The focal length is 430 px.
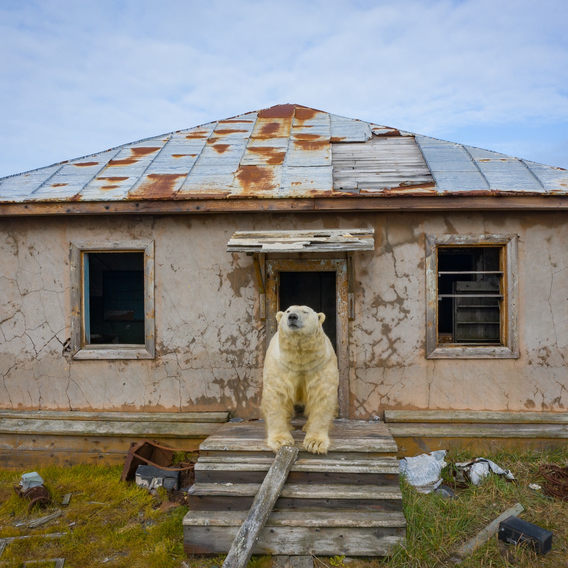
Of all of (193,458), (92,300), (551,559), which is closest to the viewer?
(551,559)

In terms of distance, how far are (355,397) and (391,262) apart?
1.67m

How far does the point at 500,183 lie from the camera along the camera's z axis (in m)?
5.03

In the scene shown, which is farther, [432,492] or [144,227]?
[144,227]

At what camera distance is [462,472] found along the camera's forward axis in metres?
4.48

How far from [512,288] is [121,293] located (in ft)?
25.7

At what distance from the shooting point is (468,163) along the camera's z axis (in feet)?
18.6

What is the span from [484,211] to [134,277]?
7348 millimetres

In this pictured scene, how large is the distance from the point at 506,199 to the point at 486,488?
3061 millimetres

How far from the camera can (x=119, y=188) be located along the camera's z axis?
5301mm

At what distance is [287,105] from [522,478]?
23.0 ft

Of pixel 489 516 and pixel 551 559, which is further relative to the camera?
pixel 489 516

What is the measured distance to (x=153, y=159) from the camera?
20.3 feet

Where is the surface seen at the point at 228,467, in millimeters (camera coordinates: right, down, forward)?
(-487, 1615, 3773)

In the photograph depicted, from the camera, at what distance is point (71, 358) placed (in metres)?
5.36

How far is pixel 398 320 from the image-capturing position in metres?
5.15

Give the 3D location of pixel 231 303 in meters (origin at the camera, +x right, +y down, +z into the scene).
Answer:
(-0.65, 0.24, 5.27)

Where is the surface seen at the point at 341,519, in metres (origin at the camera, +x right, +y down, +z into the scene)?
(0.46, 1.87, 3.40)

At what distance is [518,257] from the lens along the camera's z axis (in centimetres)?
506

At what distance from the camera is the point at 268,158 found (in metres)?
5.94

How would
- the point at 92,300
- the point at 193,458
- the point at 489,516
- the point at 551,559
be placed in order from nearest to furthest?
the point at 551,559 < the point at 489,516 < the point at 193,458 < the point at 92,300

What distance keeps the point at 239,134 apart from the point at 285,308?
382cm

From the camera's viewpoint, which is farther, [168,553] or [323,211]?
[323,211]
